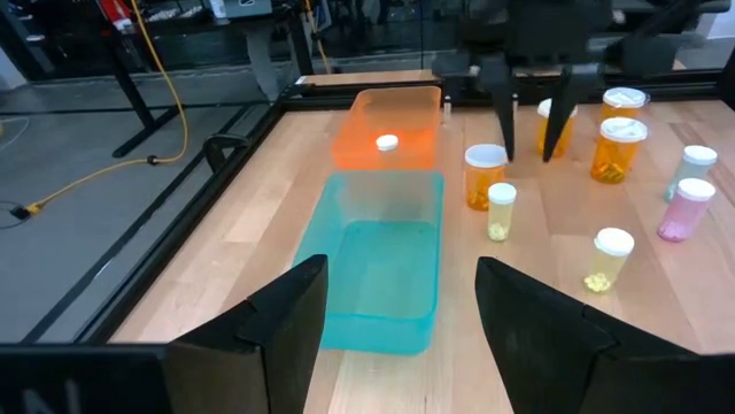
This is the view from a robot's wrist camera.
If this photo were cropped to just its right half, would most of the pink-tinted bottle seen at column 695, row 190 survive the crop?
yes

If the wrist camera were remounted upside down, on which side of the pink-tinted bottle seen at column 695, row 190 would the gripper show up in its photos, right or left?
right

